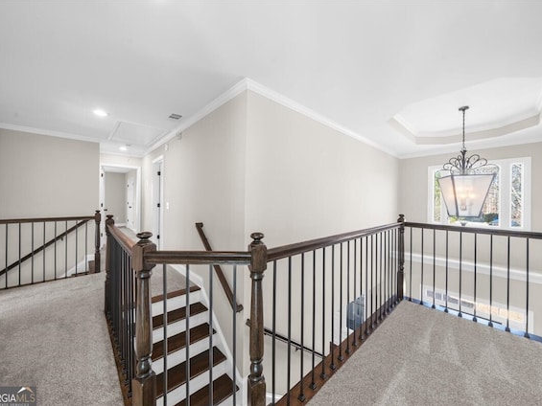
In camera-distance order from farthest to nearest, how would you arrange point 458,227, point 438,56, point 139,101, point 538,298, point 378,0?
point 538,298
point 139,101
point 458,227
point 438,56
point 378,0

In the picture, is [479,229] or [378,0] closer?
[378,0]

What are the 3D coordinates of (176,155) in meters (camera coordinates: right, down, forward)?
(-1.61, -0.82, 4.14)

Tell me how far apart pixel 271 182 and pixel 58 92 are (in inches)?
108

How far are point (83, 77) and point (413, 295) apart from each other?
726 cm

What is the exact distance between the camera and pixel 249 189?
251 centimetres

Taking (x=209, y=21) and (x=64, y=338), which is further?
(x=64, y=338)

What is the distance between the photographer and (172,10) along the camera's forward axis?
1615 mm

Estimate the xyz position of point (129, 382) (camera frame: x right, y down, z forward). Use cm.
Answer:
(-93, 120, 161)

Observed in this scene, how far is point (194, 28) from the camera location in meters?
1.78

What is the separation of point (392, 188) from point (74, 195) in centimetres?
685

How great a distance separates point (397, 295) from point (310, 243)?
191cm

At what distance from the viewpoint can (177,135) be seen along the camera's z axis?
4.08m

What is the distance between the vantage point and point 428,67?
84.1 inches

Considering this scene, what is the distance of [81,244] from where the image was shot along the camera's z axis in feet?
15.9

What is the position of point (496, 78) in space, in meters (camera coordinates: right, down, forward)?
(2.46, -1.35, 2.43)

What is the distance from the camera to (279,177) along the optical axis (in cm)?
282

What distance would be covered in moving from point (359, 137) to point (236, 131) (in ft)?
8.73

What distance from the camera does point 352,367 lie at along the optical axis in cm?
168

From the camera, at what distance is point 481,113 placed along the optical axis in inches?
143

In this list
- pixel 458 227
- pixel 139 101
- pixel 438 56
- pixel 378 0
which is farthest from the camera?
pixel 139 101

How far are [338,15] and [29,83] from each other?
330 cm

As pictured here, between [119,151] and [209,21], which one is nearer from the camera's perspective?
[209,21]
